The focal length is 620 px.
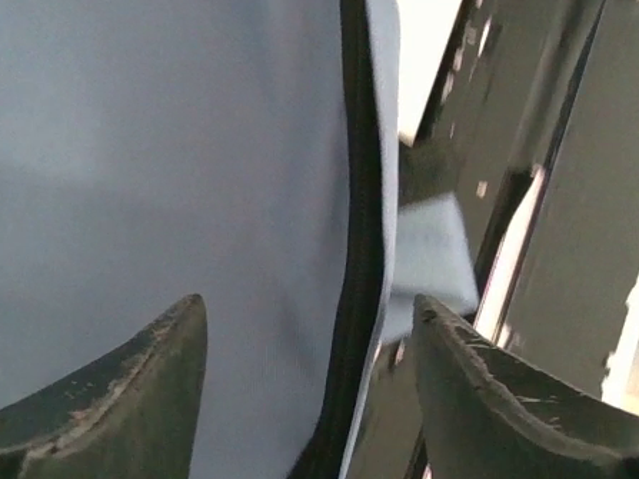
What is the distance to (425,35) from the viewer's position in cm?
28.6

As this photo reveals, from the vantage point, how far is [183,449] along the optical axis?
11.9 centimetres

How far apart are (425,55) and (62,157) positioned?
0.552ft

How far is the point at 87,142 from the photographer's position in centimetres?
20.9

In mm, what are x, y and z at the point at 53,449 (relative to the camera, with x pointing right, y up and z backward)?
(-27, -22, -63)

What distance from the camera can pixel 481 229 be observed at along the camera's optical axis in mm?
285

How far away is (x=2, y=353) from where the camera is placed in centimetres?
20.0

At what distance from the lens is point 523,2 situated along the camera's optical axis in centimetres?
29.2

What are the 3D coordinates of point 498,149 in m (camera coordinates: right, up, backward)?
(0.084, 0.042, -0.288)

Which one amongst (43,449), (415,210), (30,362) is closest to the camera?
(43,449)

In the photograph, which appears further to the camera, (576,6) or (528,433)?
(576,6)

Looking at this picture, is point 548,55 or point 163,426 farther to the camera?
point 548,55

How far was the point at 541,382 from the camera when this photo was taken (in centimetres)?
9.2

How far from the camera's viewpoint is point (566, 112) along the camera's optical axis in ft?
0.961

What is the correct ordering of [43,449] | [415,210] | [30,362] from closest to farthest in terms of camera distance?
[43,449], [30,362], [415,210]

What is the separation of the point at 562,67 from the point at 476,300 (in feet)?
0.393

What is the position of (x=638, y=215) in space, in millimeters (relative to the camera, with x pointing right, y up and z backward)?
(153, 12, -295)

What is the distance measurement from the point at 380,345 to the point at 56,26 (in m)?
0.182

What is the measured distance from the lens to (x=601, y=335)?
28.9cm

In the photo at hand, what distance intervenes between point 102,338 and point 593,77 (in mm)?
250

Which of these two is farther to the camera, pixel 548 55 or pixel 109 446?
pixel 548 55

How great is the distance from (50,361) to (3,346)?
16mm

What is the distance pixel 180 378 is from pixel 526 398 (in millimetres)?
65
